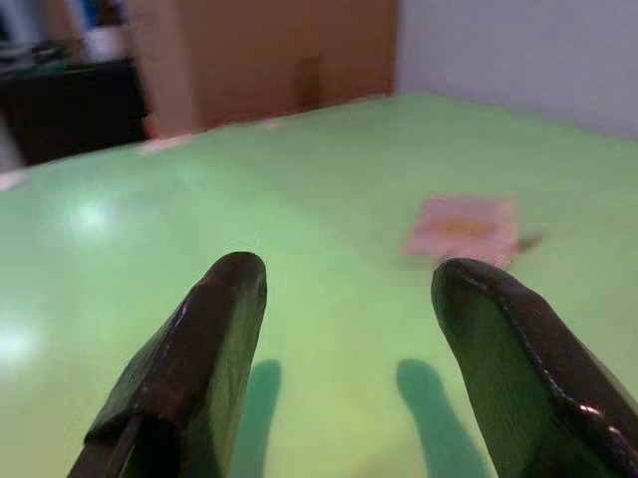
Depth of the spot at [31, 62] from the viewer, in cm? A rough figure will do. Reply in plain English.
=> From the lens, the spot at [31, 62] is about 85 cm away.
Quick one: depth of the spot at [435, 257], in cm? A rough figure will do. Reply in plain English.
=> From the lens, the spot at [435, 257] is about 22 cm away.
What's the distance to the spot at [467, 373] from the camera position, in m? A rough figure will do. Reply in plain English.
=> The depth of the spot at [467, 373] is 0.09 m.
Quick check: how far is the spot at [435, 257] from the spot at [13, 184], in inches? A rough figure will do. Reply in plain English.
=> The Euclidean distance from the spot at [435, 257] to the spot at [13, 184] measures 14 in.
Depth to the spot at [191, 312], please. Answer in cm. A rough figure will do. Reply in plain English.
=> The spot at [191, 312] is at a depth of 7 cm.
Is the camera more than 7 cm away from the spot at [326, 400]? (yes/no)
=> yes
